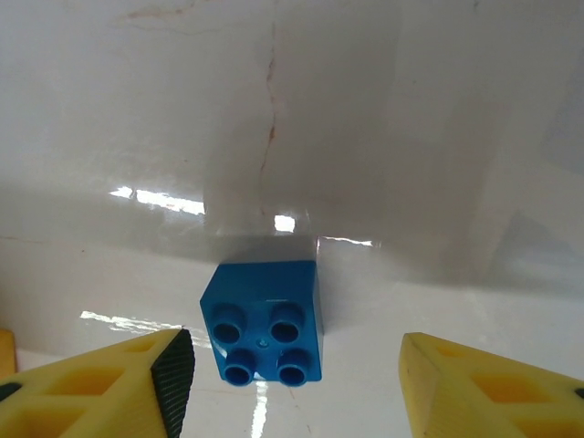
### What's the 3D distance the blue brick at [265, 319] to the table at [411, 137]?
61 mm

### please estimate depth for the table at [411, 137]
91 mm

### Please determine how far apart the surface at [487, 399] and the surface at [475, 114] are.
63 mm

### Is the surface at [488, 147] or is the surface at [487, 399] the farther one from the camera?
The surface at [488, 147]

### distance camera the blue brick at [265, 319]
97 mm

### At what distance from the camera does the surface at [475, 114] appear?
87 mm

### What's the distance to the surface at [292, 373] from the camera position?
104 mm

